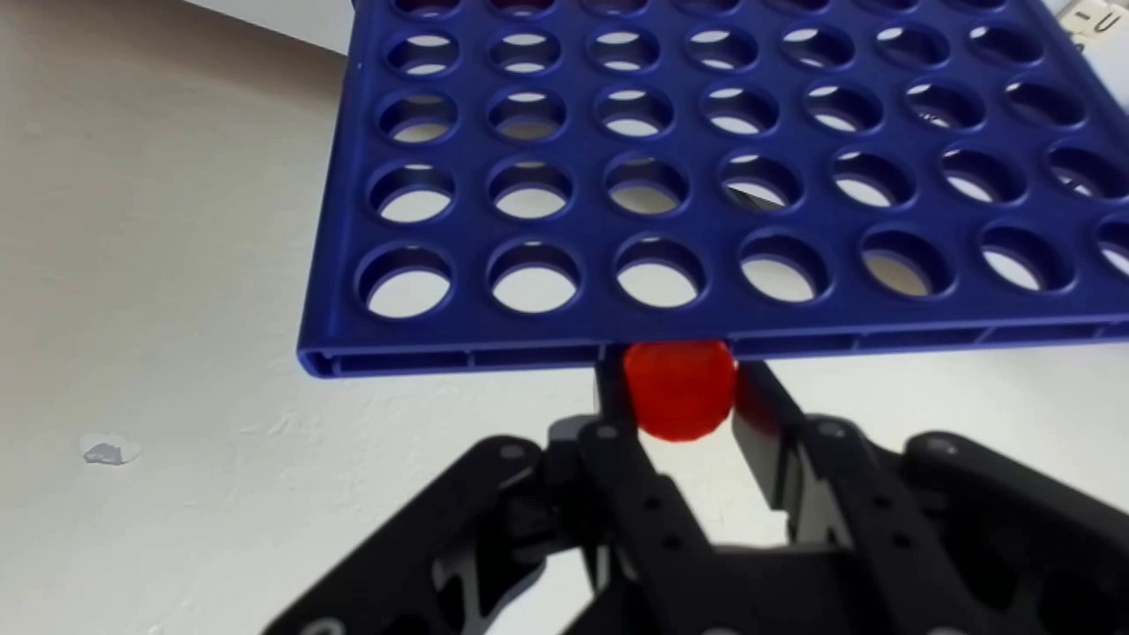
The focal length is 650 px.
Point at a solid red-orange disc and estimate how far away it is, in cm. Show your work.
Pixel: (680, 373)
Edge pixels: (678, 342), (681, 440)
Size in the image = √((681 − 678)² + (440 − 342)²) = 98 px
True size ≈ 2.4 cm
Depth = focal length × true size / size in the image = 650 × 2.4 / 98 = 15.9 cm
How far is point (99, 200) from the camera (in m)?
0.317
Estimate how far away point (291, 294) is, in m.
0.333
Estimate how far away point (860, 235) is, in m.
0.181
